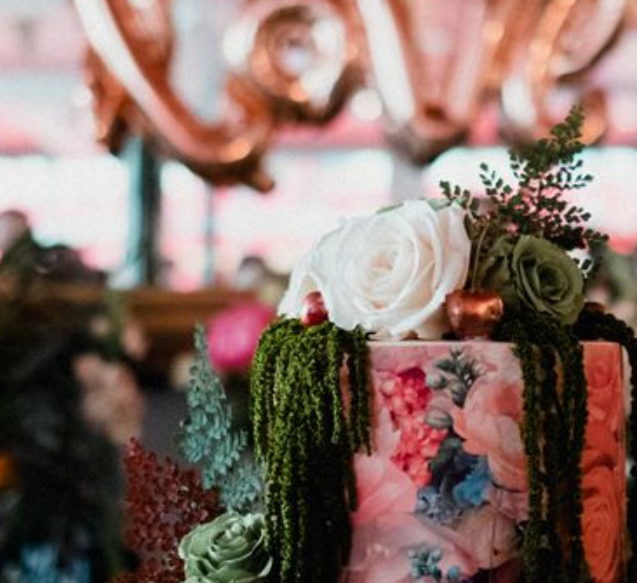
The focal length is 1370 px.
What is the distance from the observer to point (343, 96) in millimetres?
2103

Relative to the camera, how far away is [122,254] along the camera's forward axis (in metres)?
2.11

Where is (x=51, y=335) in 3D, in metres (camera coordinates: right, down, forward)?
(-0.38, 0.06, 1.98)

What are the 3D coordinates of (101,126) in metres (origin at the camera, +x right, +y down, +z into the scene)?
(-0.33, -0.25, 2.09)

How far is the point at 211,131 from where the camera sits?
210 cm

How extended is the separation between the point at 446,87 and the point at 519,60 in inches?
5.0

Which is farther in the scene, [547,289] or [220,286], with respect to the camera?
[220,286]

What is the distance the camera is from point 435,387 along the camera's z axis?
0.83 metres

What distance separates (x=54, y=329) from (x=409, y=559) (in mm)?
1251

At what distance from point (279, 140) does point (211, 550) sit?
1.31m

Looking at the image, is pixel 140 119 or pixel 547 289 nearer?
pixel 547 289

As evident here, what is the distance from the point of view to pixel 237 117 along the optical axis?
2113 millimetres

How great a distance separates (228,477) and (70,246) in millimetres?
1209

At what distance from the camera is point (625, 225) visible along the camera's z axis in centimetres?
213

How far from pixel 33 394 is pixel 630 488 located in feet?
3.79

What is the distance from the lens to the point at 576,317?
2.95 ft

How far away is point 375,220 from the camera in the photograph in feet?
2.89

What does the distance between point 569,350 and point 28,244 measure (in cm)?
132

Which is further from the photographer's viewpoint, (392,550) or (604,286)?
(604,286)

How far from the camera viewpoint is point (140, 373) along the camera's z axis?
2.08 m

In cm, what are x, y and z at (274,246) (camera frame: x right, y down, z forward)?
(-7, -7, 211)
